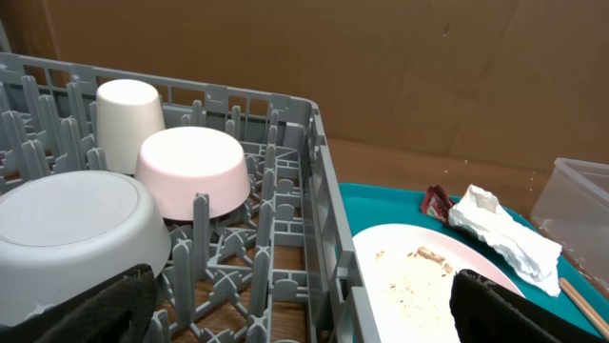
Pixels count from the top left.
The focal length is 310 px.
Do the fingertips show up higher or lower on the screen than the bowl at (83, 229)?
The fingertips are lower in the image.
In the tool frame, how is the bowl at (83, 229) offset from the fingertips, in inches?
The fingertips will meet the bowl at (83, 229) after a gripper-frame move of 5.6 inches left, 1.9 inches down and 3.6 inches forward.
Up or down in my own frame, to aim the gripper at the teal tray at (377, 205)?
The gripper should go down.
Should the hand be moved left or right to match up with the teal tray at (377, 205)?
Hmm, right.
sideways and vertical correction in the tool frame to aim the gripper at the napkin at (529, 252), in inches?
The gripper should go 10.4 inches right and 6.7 inches down.
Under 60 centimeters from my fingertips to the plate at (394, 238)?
yes
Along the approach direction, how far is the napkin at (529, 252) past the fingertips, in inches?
About 8.3 inches.
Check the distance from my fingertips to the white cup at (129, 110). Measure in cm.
Around 29.7 centimeters, I'd say.
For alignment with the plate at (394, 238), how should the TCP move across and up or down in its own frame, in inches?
The in-plane displacement from the gripper axis to the plate at (394, 238) amounts to 3.9 inches right and 5.6 inches down.
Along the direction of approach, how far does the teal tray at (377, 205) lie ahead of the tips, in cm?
It's 30.5 centimeters.
